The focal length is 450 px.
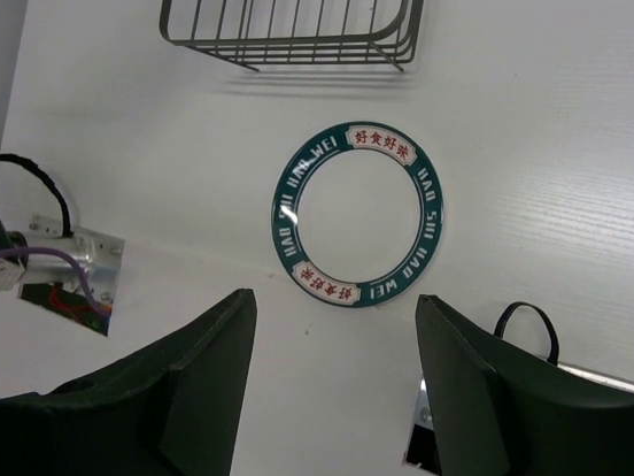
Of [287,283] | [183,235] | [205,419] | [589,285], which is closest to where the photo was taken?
[205,419]

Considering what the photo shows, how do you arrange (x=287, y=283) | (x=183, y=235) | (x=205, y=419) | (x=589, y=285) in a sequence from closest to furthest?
1. (x=205, y=419)
2. (x=589, y=285)
3. (x=287, y=283)
4. (x=183, y=235)

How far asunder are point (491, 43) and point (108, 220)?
20.23 inches

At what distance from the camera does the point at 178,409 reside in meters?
0.081

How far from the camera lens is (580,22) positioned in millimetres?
360

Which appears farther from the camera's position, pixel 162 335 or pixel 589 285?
pixel 162 335

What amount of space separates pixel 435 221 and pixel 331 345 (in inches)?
6.27

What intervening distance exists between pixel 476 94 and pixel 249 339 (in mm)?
344

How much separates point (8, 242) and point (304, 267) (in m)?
0.351

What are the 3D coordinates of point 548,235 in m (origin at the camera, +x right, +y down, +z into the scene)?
(0.191, -0.002, 0.362)

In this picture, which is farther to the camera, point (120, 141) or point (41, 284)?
point (41, 284)

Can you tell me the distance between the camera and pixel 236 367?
0.123 meters

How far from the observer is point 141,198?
23.33 inches

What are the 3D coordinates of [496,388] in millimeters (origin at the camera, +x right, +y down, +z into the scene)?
(30, 25, 74)

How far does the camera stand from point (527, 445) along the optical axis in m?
0.061

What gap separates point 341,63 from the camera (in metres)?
0.466

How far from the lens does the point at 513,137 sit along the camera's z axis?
38.0 cm

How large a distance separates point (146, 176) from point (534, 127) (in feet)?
1.509

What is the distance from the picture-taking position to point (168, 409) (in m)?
0.076

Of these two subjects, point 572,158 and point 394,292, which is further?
point 394,292

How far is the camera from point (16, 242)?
1.869 feet

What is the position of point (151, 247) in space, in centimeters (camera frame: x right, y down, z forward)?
(-20.7, 1.2, 57.5)

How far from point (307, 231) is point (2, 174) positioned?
0.579 m
